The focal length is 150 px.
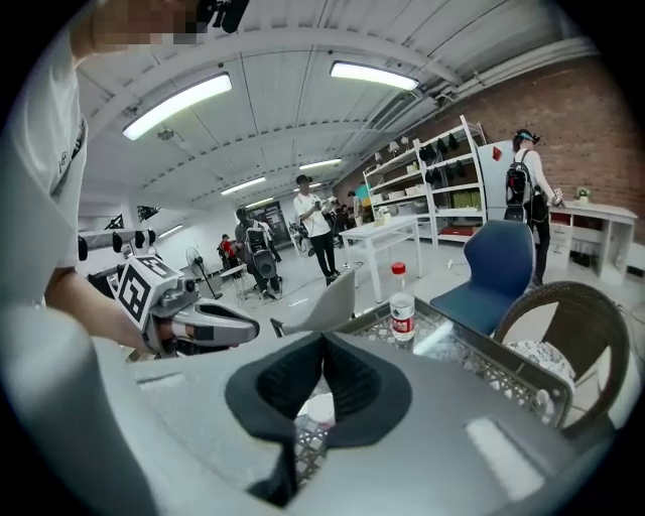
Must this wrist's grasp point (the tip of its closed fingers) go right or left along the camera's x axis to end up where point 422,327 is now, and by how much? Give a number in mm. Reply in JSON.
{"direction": "right", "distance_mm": 318}

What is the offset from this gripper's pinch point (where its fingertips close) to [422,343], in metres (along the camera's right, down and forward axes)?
(0.286, 0.190, 0.240)

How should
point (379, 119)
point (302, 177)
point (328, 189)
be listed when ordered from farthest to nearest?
point (328, 189)
point (379, 119)
point (302, 177)

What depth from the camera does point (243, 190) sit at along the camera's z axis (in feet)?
15.16

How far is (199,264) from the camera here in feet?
9.97

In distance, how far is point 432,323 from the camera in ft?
1.29

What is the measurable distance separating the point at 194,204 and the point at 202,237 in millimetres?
1189

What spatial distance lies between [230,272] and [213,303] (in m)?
2.57

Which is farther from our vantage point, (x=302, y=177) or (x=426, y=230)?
(x=426, y=230)

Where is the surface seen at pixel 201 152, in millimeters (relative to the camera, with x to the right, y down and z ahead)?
(-2246, -1915, 2008)

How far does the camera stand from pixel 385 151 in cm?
358.3

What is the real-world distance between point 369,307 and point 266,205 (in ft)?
16.24

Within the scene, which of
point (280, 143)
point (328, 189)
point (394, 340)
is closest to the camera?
point (394, 340)

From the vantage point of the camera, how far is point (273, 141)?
2.48 m

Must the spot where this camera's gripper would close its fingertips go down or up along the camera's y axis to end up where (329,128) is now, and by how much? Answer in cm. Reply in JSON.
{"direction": "up", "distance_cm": 274.9}

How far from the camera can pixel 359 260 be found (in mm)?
3121

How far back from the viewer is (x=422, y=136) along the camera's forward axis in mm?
2437

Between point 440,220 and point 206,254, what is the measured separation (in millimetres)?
6851

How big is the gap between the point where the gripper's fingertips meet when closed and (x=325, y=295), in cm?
47.6

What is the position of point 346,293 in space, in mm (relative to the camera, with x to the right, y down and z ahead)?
(102, 166, 659)

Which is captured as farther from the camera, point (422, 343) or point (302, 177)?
point (302, 177)

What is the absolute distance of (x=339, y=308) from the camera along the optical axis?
656mm

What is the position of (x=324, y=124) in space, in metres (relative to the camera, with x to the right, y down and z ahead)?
(0.017, -2.755, 2.572)

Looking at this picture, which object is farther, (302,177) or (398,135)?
(398,135)

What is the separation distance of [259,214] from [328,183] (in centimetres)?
278.3

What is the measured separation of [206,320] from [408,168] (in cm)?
388.8

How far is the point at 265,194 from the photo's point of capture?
4.98 m
